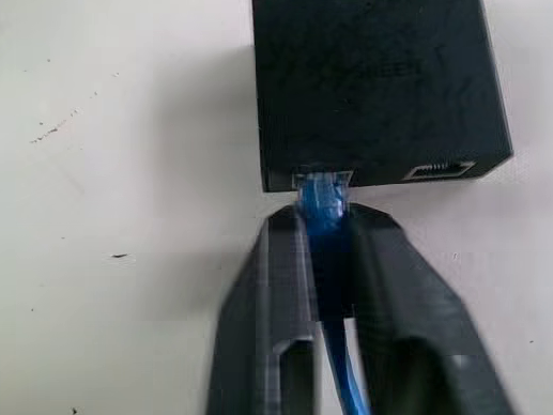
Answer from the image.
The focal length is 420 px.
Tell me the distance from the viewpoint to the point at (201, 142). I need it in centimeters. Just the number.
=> 11.1
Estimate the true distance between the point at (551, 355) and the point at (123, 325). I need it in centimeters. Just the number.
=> 10.2
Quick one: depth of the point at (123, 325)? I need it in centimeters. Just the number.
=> 10.2
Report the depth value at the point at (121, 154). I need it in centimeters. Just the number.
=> 11.2
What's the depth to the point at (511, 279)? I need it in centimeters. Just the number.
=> 10.1
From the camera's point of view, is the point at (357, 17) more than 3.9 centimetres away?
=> yes
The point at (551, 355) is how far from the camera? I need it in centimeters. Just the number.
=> 9.7
